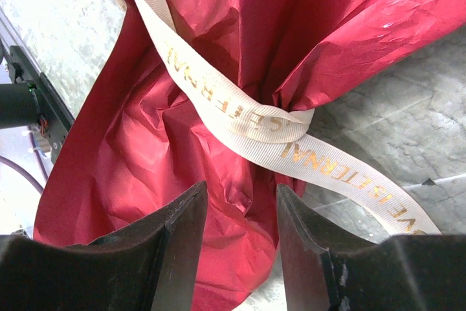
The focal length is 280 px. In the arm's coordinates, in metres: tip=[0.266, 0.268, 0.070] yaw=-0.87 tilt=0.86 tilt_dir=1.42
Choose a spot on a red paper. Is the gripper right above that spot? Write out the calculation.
Red paper: at (296, 48)
Where the gripper would land: (248, 185)
Error right in the picture ≈ 0.026 m
Error up in the picture ≈ 0.070 m
Picture right, in the arm's axes = (cos(yaw), sin(yaw)) = (cos(-0.87), sin(-0.87)) = (0.645, -0.764)
Picture up, in the arm's axes = (-sin(yaw), cos(yaw)) = (0.764, 0.645)
Move = error right × picture right + error up × picture up = 0.026 × (0.645, -0.764) + 0.070 × (0.764, 0.645) = (0.070, 0.025) m
Goal = tip + move = (0.266, 0.268) + (0.070, 0.025) = (0.336, 0.293) m
Distance to move = √(0.070² + 0.025²) = 0.074 m
Lined up (within 0.02 m)? 0.074 ≥ 0.02, so no
